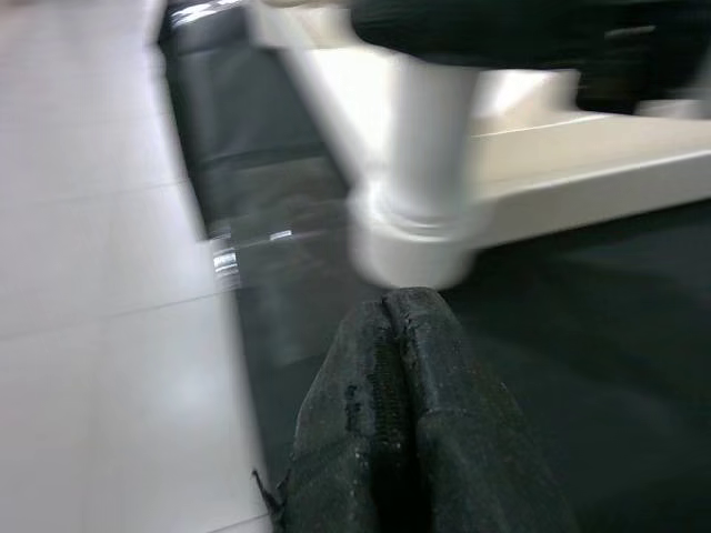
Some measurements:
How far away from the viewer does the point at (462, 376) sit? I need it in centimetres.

7 cm

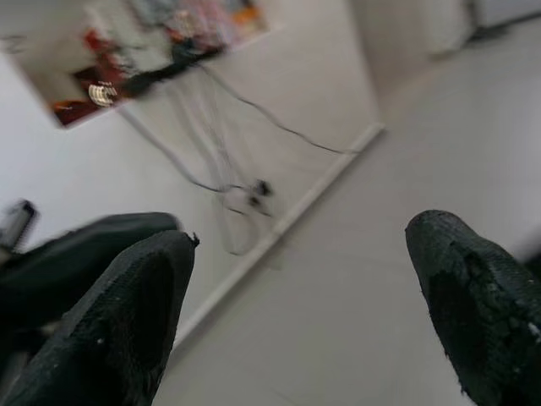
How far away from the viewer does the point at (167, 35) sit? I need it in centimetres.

101 cm

